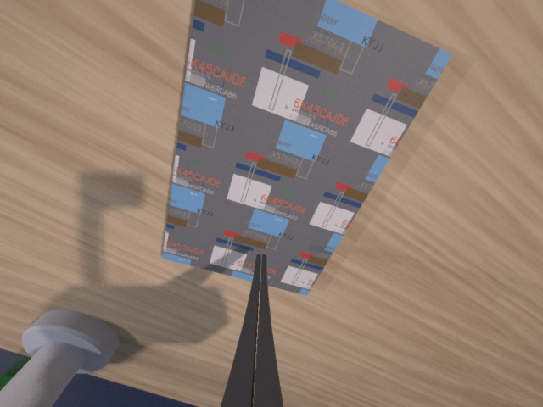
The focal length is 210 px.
Input: Give the distance from the end effector fingertips to the book. In cm, please.
Output: 9
Input: lateral offset of pixel column 368, row 245 from the gripper fingers, in cm? Use signs: + is right.
Output: 9
Input: How far are the fingers' ends from pixel column 265, row 60, in cm?
Output: 12
Input: If the end effector travels 1.3 centimetres straight along where it's pointed, does it stop short of pixel column 190, row 98? True or false?
Output: true
Input: Determine the left-right offset of pixel column 190, row 98 from the fingertips. In cm, please. Positive means right.
Output: -4
Input: How much more forward travel do the fingers need to be level with pixel column 368, row 245, in cm?
Output: 3
